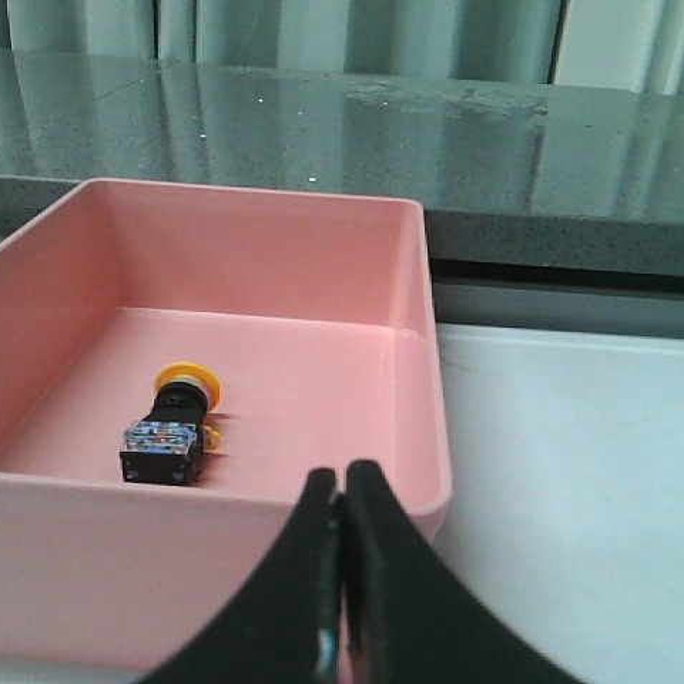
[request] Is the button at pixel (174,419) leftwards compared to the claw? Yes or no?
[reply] Yes
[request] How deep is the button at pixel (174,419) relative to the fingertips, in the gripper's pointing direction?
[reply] About 0.236m.
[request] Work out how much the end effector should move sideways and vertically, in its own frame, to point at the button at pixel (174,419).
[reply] Left: 0.093m, then down: 0.108m.
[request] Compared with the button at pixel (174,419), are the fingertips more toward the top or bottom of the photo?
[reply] Bottom.
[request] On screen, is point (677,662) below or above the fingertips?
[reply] Below.
